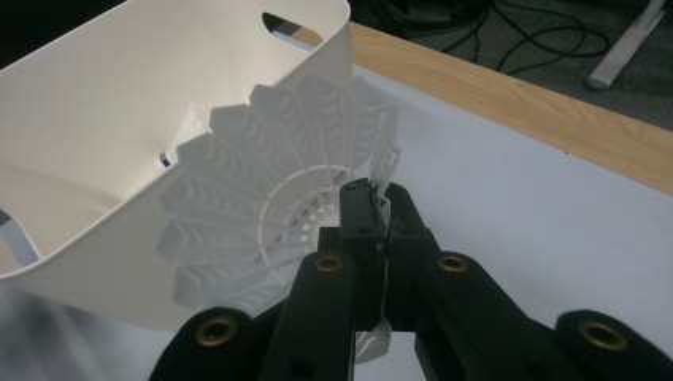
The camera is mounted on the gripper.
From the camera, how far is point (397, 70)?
44.3 cm
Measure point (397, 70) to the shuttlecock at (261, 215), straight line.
34.5 cm
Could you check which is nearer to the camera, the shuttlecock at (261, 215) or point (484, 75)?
the shuttlecock at (261, 215)
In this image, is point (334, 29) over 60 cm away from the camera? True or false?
false
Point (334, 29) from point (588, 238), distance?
25.6 cm
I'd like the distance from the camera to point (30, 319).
29.6 cm
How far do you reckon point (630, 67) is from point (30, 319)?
166.5 cm
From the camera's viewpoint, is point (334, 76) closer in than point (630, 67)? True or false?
true
